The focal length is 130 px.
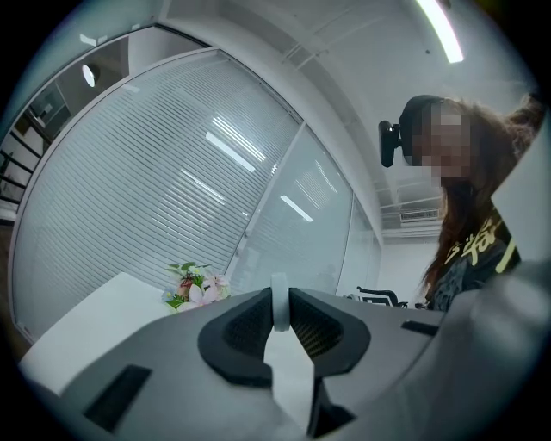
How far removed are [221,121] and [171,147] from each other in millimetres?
338

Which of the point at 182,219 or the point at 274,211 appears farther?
the point at 274,211

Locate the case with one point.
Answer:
[280, 304]

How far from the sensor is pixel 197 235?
53.0 centimetres

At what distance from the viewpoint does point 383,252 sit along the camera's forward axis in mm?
2516

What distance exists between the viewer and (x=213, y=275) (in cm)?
28.6

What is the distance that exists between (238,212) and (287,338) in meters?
0.746

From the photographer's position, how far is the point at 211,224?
0.571 meters

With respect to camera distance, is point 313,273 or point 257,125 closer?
point 257,125

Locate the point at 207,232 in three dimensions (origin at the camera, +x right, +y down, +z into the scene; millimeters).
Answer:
(-314, 49, 559)

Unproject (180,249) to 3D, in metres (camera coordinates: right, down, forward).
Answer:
(-0.410, 0.120, 0.480)

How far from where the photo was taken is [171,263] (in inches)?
17.69

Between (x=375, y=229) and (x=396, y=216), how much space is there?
42.45 inches

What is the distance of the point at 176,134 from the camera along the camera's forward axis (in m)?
0.483

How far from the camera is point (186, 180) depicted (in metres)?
0.518

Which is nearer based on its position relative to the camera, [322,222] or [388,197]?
[322,222]

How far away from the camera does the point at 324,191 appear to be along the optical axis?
1.118 meters

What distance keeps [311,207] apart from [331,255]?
19.60 inches
